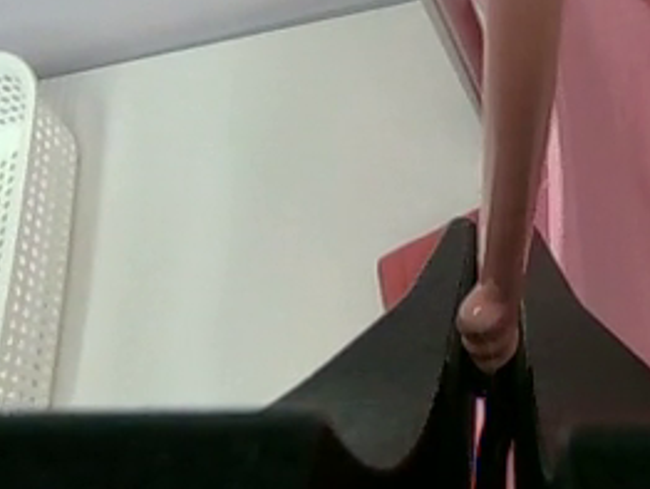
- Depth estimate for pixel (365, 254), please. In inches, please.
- 27.2 in or so.
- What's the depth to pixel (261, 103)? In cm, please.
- Maybe 78.8 cm.
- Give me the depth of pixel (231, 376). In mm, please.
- I'd estimate 703 mm.
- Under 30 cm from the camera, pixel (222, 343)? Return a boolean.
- False
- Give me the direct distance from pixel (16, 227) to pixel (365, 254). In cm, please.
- Close to 24.8 cm.
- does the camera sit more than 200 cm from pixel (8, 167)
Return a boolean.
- False
